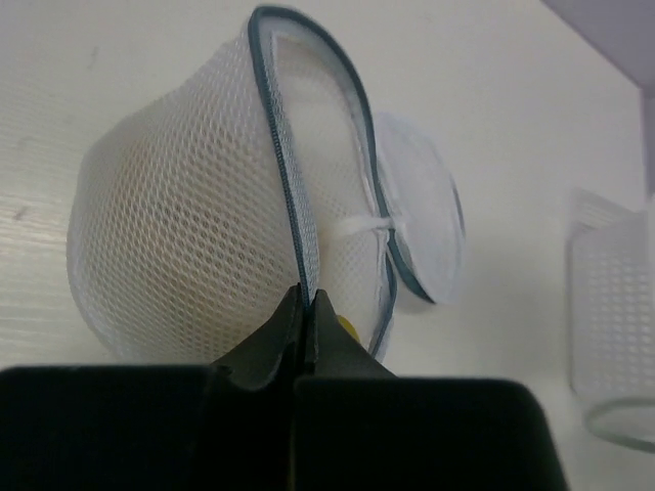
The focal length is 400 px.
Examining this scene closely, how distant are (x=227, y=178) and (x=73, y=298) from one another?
0.142 metres

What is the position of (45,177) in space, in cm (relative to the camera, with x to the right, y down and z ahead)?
(-15.5, -3.9, 21.9)

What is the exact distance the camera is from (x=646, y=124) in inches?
26.22

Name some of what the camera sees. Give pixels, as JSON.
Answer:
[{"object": "mesh dome", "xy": [173, 226]}]

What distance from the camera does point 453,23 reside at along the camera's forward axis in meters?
0.422

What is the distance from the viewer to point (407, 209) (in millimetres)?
331

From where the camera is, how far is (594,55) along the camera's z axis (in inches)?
23.21

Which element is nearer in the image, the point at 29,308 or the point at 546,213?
the point at 29,308

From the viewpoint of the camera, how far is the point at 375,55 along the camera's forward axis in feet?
1.175

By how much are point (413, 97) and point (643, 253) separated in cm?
28.9

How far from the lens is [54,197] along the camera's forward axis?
0.221 meters

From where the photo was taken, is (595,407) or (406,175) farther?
(595,407)

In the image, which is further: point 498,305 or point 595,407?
point 595,407

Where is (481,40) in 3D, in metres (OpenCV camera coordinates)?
(0.175, -0.233, 0.445)

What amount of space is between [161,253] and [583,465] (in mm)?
543

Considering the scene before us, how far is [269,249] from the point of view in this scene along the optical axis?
0.473 ft

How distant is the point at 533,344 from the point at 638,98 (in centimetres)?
50.9

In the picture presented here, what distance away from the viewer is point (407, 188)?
336mm
